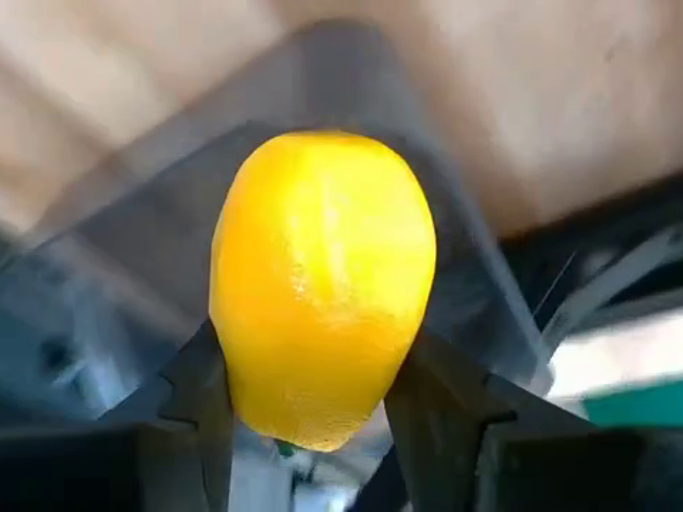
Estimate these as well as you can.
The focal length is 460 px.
Operator: depth from camera for the yellow lemon at (x=322, y=256)
(in inches)
Robot: 2.9 in.
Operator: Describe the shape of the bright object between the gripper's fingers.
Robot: Rounded oval, egg-like
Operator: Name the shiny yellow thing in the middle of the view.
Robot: It looks like a yellow fruit, such as a lemon or mango.
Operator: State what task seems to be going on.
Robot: Picking up or moving a yellow fruit
Operator: How long is the yellow lemon at (x=322, y=256), measured along its longest visible side, in inches?
Robot: 2.4 in.
